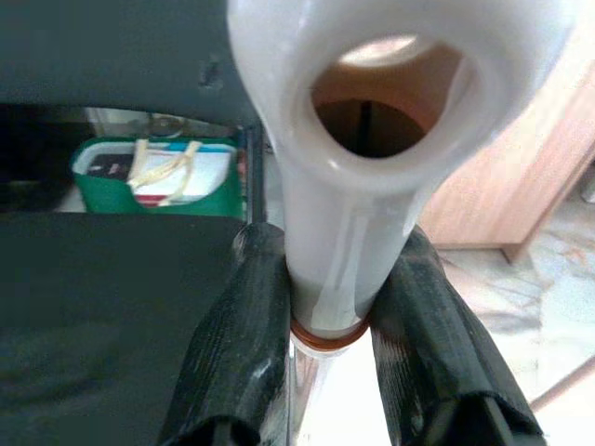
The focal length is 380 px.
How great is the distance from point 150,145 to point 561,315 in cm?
110.6

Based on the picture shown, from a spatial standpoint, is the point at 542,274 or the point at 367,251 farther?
the point at 542,274

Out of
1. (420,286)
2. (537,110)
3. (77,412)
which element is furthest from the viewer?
(537,110)

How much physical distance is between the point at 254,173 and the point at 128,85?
158 mm

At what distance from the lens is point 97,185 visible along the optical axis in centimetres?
82.2

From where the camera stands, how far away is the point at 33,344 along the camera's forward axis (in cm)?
39.7

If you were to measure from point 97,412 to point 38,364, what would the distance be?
0.087 metres

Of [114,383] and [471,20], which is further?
[114,383]

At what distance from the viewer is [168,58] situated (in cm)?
38.3

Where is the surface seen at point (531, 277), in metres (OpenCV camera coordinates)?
(0.625, 0.148, 1.029)

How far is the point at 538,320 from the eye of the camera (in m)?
0.935

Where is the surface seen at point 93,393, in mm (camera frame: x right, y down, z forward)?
(-201, 165, 365)

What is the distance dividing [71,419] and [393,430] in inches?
15.32

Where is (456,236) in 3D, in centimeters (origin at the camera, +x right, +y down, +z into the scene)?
(39.3, 3.4, 95.9)

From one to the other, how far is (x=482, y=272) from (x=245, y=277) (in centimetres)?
108.9

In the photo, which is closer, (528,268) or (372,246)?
(372,246)

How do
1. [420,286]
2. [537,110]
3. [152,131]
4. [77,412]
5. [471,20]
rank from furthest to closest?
1. [152,131]
2. [537,110]
3. [77,412]
4. [420,286]
5. [471,20]

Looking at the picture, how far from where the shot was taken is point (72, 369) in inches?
14.96

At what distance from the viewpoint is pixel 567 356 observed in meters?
0.872

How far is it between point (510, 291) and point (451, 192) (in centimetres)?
35.4

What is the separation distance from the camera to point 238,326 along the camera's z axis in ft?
0.205

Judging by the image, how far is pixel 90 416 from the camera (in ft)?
1.147

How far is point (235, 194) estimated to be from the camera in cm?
90.7
